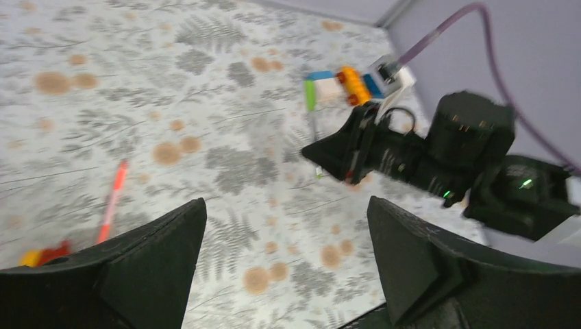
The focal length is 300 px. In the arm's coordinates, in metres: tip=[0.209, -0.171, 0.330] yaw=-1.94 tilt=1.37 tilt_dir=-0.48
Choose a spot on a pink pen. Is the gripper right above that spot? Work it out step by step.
Pink pen: at (120, 178)
Where the gripper would land: (176, 274)
Error right in the image ~ -0.098 m
Error up in the image ~ 0.120 m
Image right, in the arm's axes = (cos(yaw), sin(yaw)) = (cos(-1.94), sin(-1.94)) = (-0.361, -0.933)
Image up, in the arm's axes = (-sin(yaw), cos(yaw)) = (0.933, -0.361)
Move = error right * image right + error up * image up = -0.098 * (-0.361, -0.933) + 0.120 * (0.933, -0.361) = (0.147, 0.048) m
Goal = tip + move = (0.209, -0.171) + (0.147, 0.048) = (0.356, -0.123) m
Distance to move = sqrt(0.147**2 + 0.048**2) = 0.155 m
Lined up (within 0.02 m)? 0.155 >= 0.02, so no
